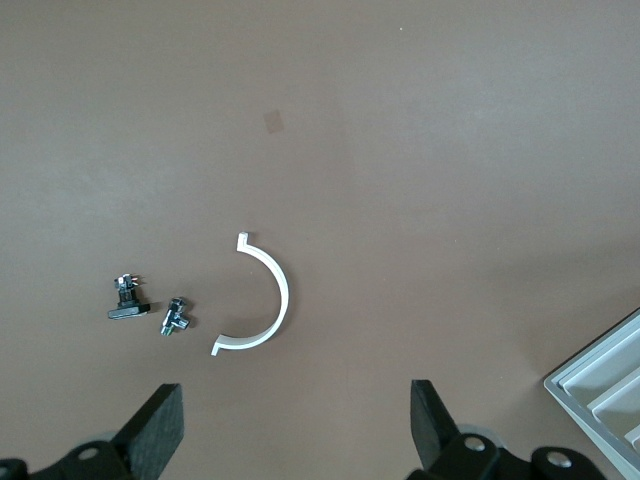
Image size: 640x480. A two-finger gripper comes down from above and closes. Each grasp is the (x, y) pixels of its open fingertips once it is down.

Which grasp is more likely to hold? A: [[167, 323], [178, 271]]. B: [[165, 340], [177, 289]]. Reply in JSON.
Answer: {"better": "B", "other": "finger_hits_object"}

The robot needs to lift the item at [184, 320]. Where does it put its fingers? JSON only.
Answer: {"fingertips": [[161, 312], [196, 322]]}

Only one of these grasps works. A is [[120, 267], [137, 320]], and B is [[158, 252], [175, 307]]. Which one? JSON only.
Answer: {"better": "A", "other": "misses"}

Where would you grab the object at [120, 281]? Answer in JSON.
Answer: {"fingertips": [[107, 304], [156, 299]]}

